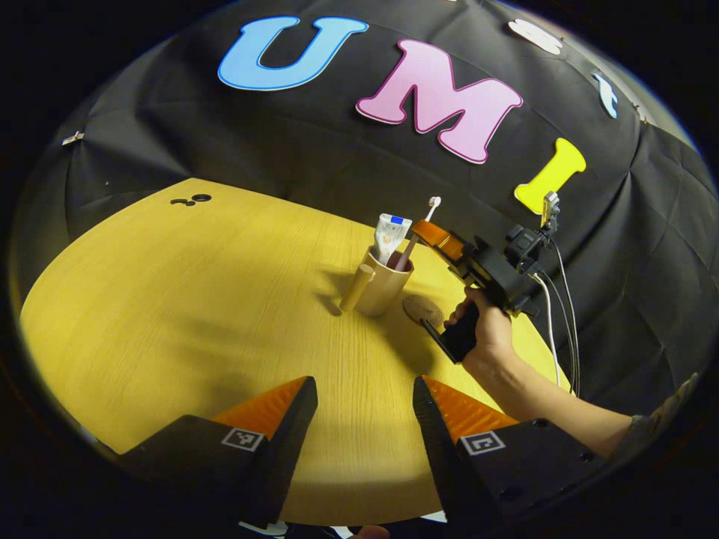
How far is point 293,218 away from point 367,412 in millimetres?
497

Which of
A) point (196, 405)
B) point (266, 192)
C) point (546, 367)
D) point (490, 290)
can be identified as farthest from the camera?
point (266, 192)

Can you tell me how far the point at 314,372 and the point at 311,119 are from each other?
1.856 ft

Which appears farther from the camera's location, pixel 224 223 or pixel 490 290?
pixel 224 223

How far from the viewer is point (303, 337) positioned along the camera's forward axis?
0.297m

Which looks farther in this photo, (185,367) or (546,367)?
(546,367)

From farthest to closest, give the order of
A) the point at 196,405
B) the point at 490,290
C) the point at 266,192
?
the point at 266,192 > the point at 490,290 > the point at 196,405

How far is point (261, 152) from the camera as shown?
0.509 metres

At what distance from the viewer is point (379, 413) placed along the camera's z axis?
23.7 centimetres

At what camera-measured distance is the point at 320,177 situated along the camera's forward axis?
1.877 feet

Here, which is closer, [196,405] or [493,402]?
[196,405]

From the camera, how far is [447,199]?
0.601 metres

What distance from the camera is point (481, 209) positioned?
61.4cm

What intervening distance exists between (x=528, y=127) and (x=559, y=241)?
48.8 centimetres

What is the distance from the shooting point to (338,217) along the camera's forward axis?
66.5 centimetres

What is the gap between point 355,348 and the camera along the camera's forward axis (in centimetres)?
31.4

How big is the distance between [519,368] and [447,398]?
0.162m

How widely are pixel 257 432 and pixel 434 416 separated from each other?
8.1 centimetres

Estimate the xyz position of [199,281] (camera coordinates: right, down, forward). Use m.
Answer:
(-0.236, 0.018, 0.297)

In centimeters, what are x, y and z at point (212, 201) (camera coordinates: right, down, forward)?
(-36.4, -19.3, 49.0)

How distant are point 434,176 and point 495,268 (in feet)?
1.398

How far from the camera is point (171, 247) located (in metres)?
0.321

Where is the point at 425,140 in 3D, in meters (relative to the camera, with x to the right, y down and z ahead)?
(0.153, -0.349, 0.477)
